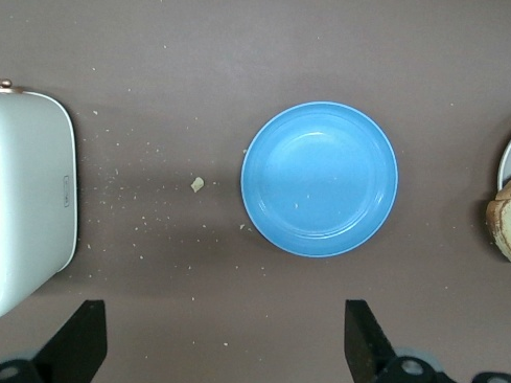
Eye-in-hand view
### Looking at the image, how far left or right of the fingertips is the white toaster located at x=14, y=202 in m? A rough figure will do. Format: JSON Positive means right.
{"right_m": -0.21}

### In the end effector's frame, what displacement reaches the blue plate located at x=320, y=178 in m? A rough figure will do. Format: JSON Positive means right and up and forward.
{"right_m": 0.10, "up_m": 0.00, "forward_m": 0.36}

### how far ahead of the gripper tips is the white toaster located at x=14, y=202 along its axis
In m, please. A rough figure will do. Format: JSON
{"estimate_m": 0.21}

